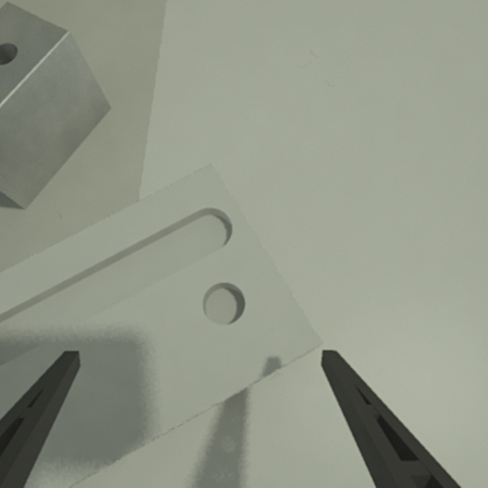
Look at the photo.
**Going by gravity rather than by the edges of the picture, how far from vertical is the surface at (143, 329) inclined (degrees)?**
about 90°

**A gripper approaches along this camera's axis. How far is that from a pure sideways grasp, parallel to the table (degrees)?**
about 70°

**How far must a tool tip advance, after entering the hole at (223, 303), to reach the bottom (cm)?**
about 0.9 cm

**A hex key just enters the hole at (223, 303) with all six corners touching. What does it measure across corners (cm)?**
about 1.6 cm

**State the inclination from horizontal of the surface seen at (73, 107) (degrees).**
about 90°

